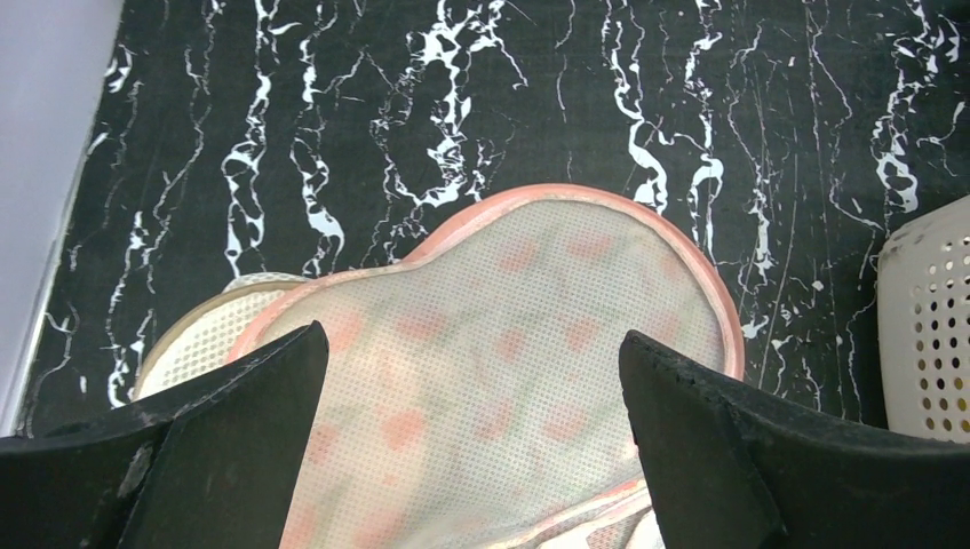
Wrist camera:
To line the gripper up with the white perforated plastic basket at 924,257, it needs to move 25 cm to the right.
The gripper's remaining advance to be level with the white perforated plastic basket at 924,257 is 10 cm.
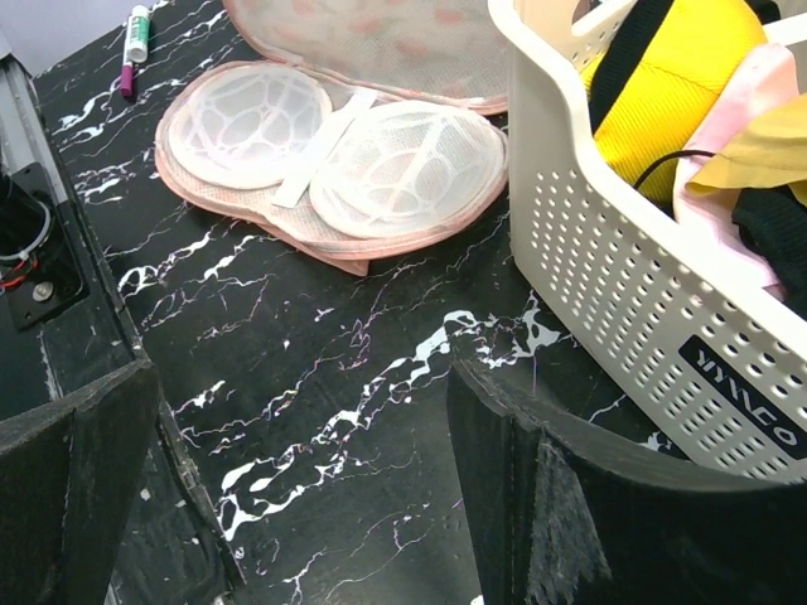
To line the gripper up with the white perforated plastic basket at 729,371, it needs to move 17 cm to the right.
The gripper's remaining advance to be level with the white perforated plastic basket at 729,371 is 3 cm.
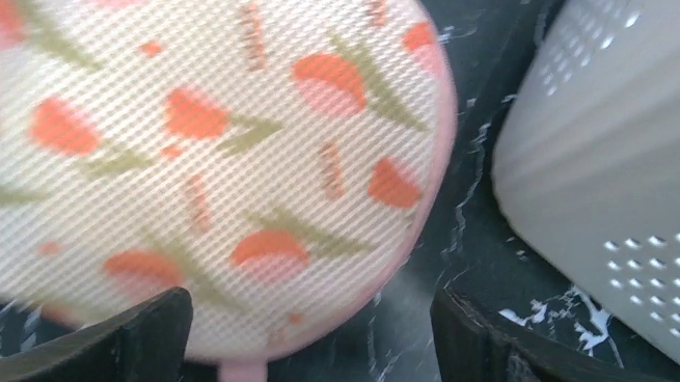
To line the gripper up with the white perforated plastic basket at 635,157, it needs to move 9 cm to the right.
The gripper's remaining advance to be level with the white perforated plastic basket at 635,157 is 1 cm.
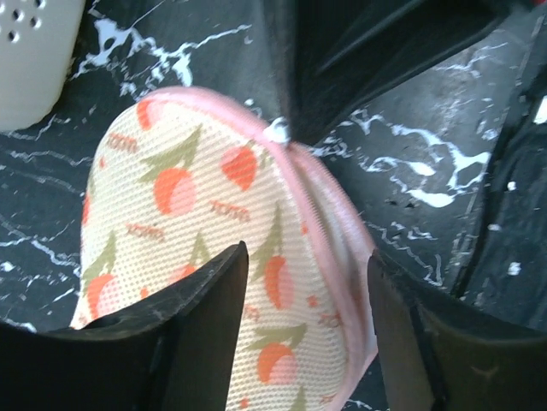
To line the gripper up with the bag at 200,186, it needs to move 5 cm to the left.
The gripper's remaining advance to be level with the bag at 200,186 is 4 cm.
